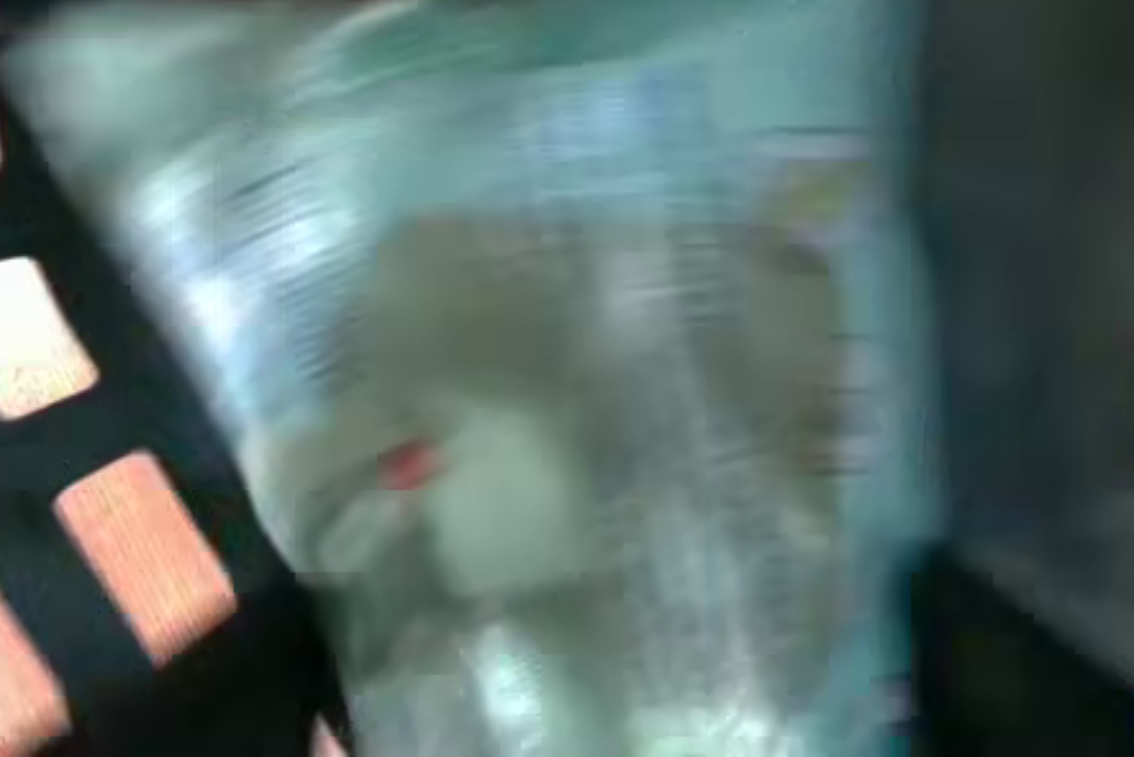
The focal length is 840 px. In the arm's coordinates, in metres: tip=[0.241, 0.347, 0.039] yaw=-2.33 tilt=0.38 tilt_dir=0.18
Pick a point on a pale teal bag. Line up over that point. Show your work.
Pale teal bag: at (570, 347)
Where the gripper would land: (619, 592)
Gap right in the image: about -0.009 m
Gap up in the image: about 0.026 m
Image right, in the arm's axes = (cos(yaw), sin(yaw)) = (cos(-2.33), sin(-2.33)) = (-0.688, -0.725)
Image up, in the arm's axes = (-sin(yaw), cos(yaw)) = (0.725, -0.688)
Move = gap right * image right + gap up * image up = -0.009 * (-0.688, -0.725) + 0.026 * (0.725, -0.688) = (0.025, -0.011) m
Target = tip + move = (0.241, 0.347) + (0.025, -0.011) = (0.266, 0.336) m
Distance to move = sqrt(0.025^2 + (-0.011)^2) = 0.027 m
Already lined up (within 0.02 m)? 0.027 >= 0.02, so no
